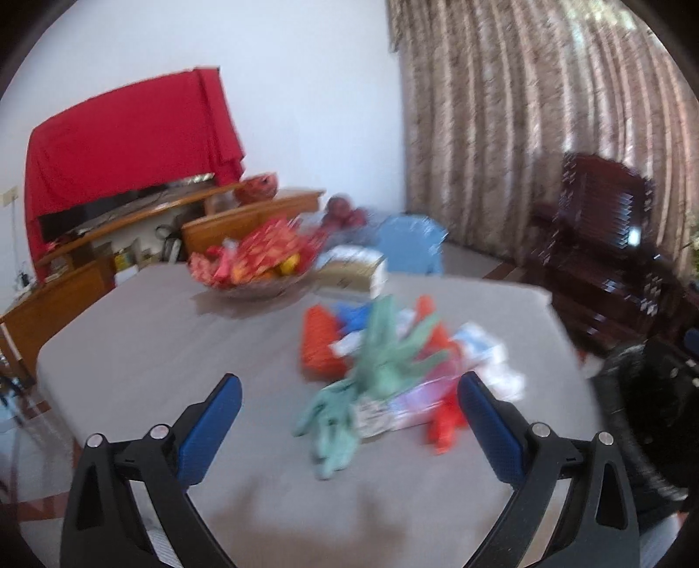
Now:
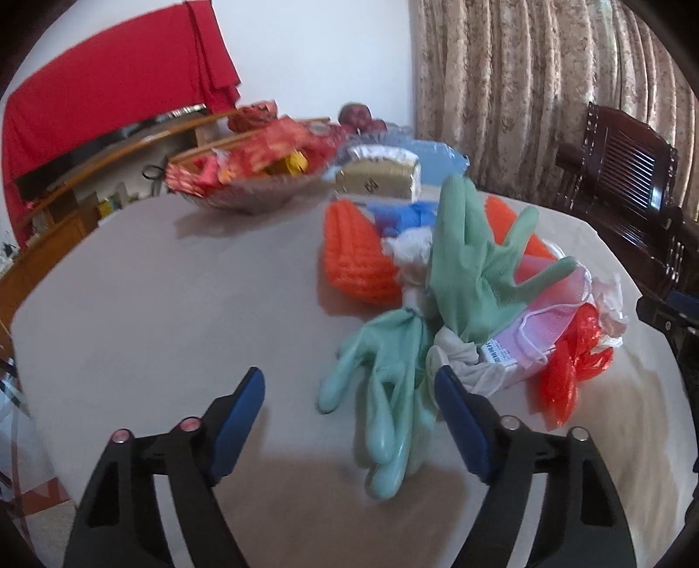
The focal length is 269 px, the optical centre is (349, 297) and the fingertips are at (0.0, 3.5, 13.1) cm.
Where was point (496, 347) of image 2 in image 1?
[395, 403]
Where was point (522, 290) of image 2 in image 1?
[417, 369]
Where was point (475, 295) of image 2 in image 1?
[380, 374]
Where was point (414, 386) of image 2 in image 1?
[346, 423]
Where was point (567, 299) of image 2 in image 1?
[451, 373]
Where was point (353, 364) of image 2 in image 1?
[314, 409]
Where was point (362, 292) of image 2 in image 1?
[323, 369]
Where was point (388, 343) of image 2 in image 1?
[334, 399]
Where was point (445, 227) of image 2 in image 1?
[368, 334]
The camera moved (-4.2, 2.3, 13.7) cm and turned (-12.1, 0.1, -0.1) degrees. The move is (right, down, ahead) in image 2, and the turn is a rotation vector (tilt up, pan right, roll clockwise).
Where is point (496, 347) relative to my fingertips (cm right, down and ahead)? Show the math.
Same point in image 1: (395, 403)
Lens distortion: too large to triangulate
Depth by eye ≈ 14.4 cm
Right of the camera ≈ 8.9 cm
Down from the camera ≈ 3.0 cm
Offset = (right, down, depth) - fingertips = (8.9, 3.0, 14.4) - (0.0, 3.5, 13.1) = (8.9, -0.5, 1.3) cm
Is that point where the fingertips would close? no
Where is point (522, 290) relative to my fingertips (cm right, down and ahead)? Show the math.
Same point in image 1: (417, 369)
Lens distortion: too large to triangulate
Depth by eye ≈ 15.1 cm
Right of the camera ≈ 11.4 cm
Down from the camera ≈ -0.5 cm
Offset = (right, down, depth) - fingertips = (11.4, -0.5, 15.1) - (0.0, 3.5, 13.1) = (11.4, -4.0, 2.0) cm
Is that point where the fingertips would close? no
